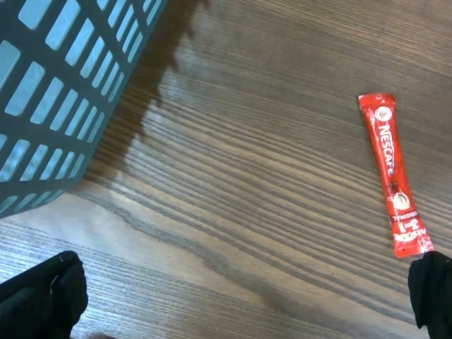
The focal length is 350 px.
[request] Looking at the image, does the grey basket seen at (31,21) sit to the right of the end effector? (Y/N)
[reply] N
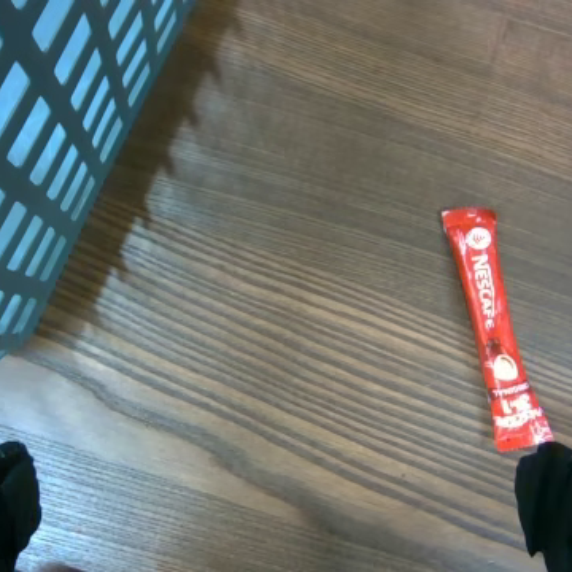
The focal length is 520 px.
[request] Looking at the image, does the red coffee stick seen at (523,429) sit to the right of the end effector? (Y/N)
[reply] Y
